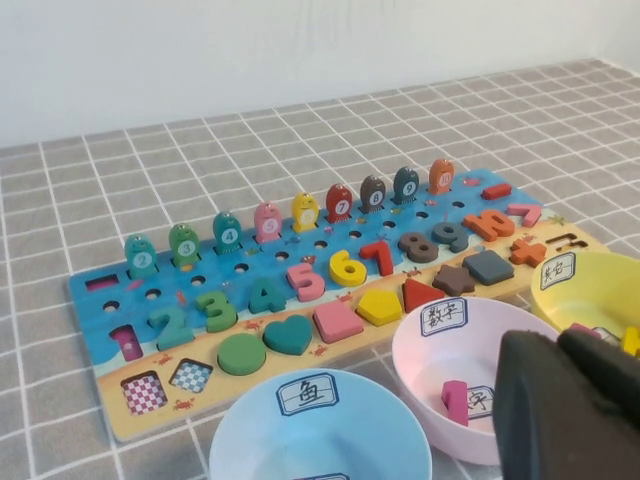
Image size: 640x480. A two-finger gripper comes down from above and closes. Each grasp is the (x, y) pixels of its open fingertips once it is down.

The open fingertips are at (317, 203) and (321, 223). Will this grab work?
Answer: No

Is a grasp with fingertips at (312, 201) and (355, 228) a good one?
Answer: Yes

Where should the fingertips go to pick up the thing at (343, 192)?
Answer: [[312, 205], [367, 220]]

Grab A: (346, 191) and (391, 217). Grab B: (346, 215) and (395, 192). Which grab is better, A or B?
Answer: A

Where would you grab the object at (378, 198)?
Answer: [[349, 201], [395, 204]]

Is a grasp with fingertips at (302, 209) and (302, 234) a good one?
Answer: Yes

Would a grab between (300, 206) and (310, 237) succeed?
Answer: Yes

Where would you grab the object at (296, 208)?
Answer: [[288, 210], [309, 234]]

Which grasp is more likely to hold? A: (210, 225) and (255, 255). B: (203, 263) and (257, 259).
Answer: A

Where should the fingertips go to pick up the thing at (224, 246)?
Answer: [[202, 244], [253, 240]]

